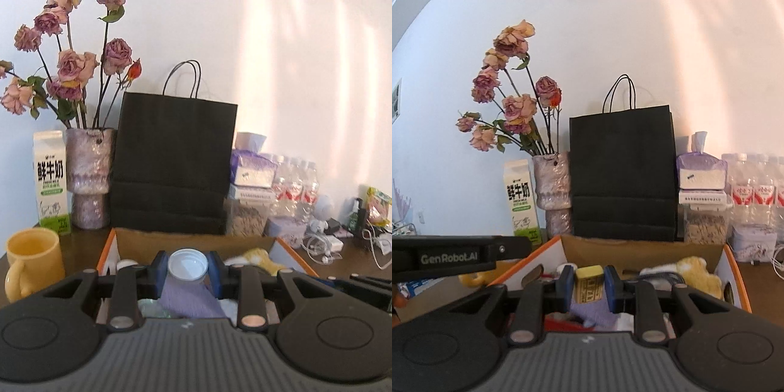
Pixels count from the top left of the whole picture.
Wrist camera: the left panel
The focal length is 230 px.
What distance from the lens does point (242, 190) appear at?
0.473 metres

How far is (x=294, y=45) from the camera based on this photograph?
531mm

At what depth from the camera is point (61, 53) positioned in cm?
29.2

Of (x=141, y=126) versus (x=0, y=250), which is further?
(x=0, y=250)

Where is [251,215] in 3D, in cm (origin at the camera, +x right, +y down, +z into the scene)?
(13.7, 4.6, 53.9)

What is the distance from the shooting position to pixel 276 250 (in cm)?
43.6

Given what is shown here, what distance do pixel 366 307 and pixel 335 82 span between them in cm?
78.9

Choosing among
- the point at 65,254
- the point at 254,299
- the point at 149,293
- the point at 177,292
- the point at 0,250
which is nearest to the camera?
the point at 254,299

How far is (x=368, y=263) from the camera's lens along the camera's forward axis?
19.47 inches

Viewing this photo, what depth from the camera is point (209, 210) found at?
20.47 inches

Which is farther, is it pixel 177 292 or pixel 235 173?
pixel 235 173

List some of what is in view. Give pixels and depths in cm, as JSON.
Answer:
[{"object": "wooden tabletop", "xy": [85, 247], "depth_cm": 42.8}, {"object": "cardboard box", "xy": [254, 241], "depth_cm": 43.8}, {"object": "milk carton", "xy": [50, 184], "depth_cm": 40.7}, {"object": "white bottle cap", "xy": [188, 267], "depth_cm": 13.7}, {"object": "black paper bag", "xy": [174, 169], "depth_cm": 48.9}, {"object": "yellow mug", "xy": [32, 262], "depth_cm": 24.5}]

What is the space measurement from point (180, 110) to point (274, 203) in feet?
1.198

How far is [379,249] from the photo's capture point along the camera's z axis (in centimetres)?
57.9

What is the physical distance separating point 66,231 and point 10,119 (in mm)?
418

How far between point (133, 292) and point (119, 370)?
0.038 metres

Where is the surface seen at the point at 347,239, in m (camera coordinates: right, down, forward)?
(0.534, 0.148, 0.653)

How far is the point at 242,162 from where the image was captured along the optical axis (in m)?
0.475
